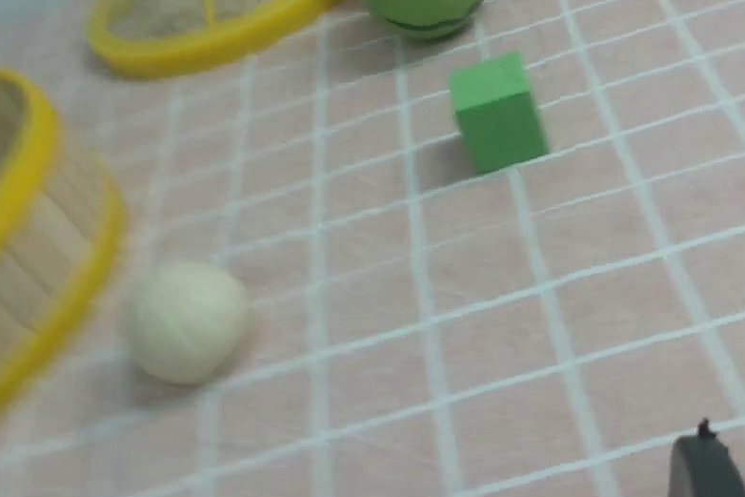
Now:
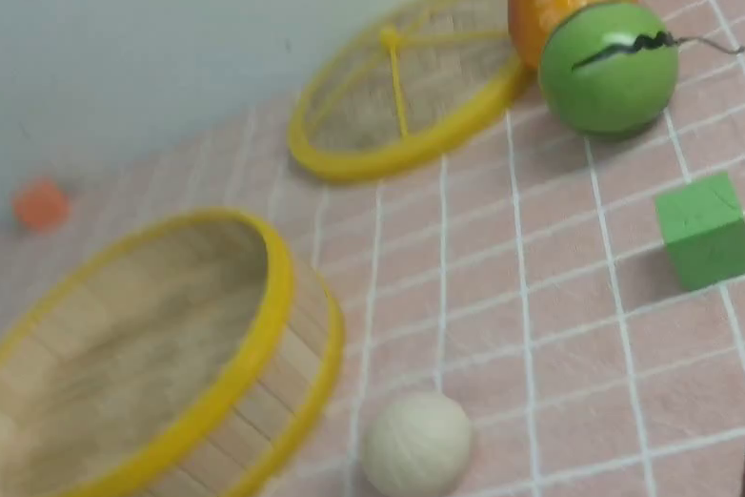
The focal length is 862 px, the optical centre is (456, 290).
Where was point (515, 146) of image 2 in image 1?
[327, 46]
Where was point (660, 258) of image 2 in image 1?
[457, 145]
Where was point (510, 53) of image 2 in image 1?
out of view
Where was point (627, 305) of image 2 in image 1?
[420, 188]
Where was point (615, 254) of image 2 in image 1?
[414, 143]
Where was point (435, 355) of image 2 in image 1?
[220, 239]
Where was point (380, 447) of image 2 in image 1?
[140, 311]
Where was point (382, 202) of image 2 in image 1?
[179, 96]
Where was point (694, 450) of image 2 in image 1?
[472, 315]
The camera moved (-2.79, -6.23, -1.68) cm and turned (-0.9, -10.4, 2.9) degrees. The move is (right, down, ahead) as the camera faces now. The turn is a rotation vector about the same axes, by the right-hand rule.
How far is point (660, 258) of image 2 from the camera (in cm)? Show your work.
In image 1: (457, 145)
Lens distortion: small
Without the rotation = (457, 145) rotated by (0.9, 10.4, -2.9) degrees = (607, 125)
Parallax in y = 125 - 258 = -133 px
Pixels from centre = 125 - 290 = -165 px
Depth = (focal length · move down - pixels from centre · move ahead) / parallax = (862 · (-6.23) - (-165) · (-1.68)) / (-133) = (-5370.26 - 277.2) / (-133) = -5647.46 / (-133) = 42.5 cm
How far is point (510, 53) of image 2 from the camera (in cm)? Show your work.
In image 1: out of view, so can't triangulate
Depth by eye ≈ 58.6 cm
